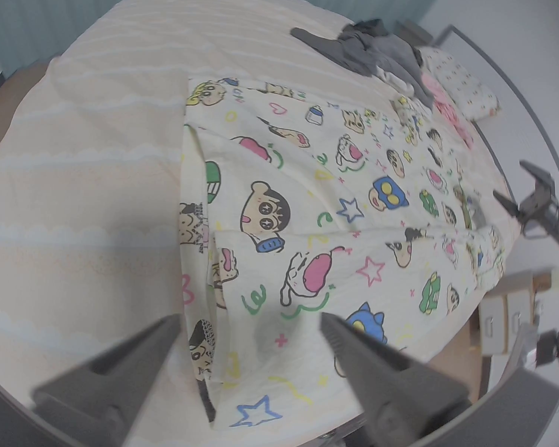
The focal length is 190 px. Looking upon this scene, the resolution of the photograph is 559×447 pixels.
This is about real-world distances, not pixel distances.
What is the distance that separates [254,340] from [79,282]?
0.420 ft

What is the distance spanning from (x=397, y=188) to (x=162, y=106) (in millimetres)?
280

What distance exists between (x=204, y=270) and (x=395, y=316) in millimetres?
165

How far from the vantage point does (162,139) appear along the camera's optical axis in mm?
148

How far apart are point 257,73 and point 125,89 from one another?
177 mm

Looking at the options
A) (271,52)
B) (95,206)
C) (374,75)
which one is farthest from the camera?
(374,75)

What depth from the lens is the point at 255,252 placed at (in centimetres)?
12.3

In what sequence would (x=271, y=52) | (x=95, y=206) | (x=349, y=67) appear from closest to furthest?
(x=95, y=206), (x=271, y=52), (x=349, y=67)

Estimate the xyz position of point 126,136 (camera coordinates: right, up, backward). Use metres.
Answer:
(-0.140, 0.082, -0.136)

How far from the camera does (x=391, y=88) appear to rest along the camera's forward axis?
0.411 m

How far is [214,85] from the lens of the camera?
0.183 metres

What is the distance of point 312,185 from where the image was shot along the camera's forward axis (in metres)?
0.167

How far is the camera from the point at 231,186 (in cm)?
14.7

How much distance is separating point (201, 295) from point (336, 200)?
0.439 feet

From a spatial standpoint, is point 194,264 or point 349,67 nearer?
point 194,264

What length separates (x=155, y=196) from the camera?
5.11 inches

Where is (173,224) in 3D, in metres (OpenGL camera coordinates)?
(-0.077, -0.001, -0.128)

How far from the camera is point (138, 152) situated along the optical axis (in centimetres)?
13.6

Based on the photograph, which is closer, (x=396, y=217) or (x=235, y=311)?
(x=235, y=311)

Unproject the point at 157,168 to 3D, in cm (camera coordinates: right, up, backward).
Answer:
(-10.0, 4.6, -13.8)

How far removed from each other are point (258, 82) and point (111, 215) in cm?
22.4

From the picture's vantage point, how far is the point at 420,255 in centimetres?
18.1

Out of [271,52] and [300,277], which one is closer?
[300,277]
